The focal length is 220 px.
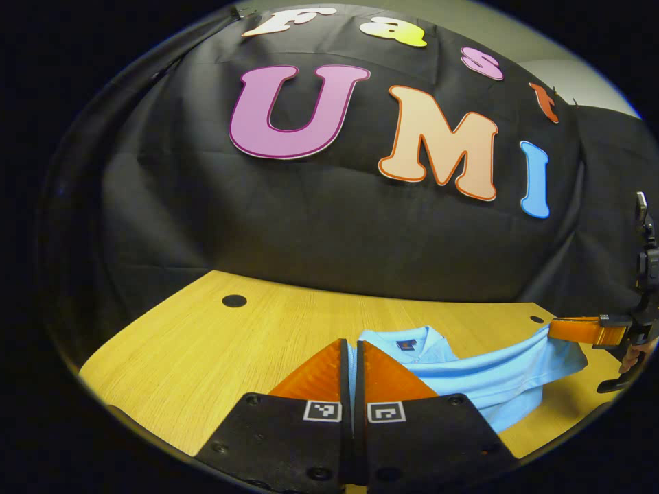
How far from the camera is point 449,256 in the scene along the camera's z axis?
47.4cm

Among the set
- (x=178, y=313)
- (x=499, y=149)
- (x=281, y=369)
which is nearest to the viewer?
(x=281, y=369)

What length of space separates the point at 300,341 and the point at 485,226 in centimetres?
51.5

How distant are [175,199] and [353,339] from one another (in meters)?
0.548

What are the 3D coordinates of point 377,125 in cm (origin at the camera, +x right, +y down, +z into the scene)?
(9.9, -31.0, 41.4)

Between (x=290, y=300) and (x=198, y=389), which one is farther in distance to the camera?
(x=290, y=300)

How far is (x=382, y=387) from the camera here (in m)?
0.082

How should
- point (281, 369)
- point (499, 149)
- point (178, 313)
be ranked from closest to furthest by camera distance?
point (281, 369)
point (178, 313)
point (499, 149)

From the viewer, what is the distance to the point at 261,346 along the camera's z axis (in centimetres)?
28.4

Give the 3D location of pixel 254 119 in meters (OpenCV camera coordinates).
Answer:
(-0.186, -0.335, 0.411)

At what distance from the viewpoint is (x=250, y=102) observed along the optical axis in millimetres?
403

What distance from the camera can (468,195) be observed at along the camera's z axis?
43.4cm

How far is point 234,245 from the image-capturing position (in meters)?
0.484

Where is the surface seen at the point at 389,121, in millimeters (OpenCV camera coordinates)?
(126, -327, 412)

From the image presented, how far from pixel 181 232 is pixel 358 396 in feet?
1.866

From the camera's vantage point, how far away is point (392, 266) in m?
0.484

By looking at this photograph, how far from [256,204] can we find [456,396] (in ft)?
1.595

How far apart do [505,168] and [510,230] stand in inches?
7.90

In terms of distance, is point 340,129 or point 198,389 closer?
point 198,389

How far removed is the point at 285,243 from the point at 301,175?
172 mm

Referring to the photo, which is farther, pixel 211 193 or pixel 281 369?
pixel 211 193

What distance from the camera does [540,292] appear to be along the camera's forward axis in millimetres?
480

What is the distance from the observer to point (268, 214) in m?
0.463
